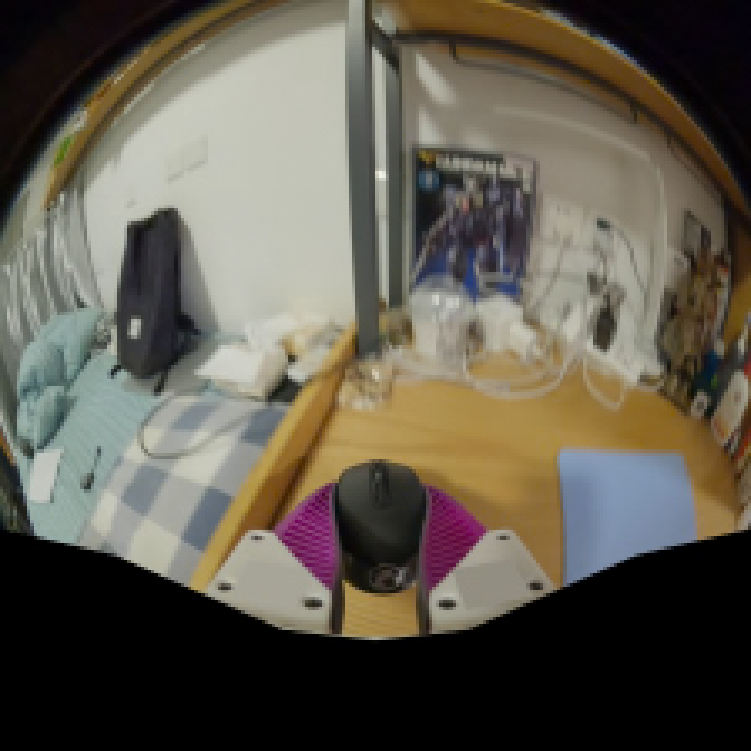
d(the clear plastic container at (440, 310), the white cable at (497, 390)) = 13.1 centimeters.
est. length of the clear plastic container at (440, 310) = 12.2 centimeters.
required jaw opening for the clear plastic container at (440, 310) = 7.7 centimeters.
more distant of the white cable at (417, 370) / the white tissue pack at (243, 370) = The white tissue pack.
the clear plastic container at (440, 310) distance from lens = 37.0 centimeters.
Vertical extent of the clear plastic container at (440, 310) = 10.4 centimeters.
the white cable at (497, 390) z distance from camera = 36.7 centimeters.
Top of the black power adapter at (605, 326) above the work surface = 10.5 centimeters.
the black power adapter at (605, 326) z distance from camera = 34.6 centimeters.
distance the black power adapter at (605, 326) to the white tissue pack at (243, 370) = 60.9 centimeters.
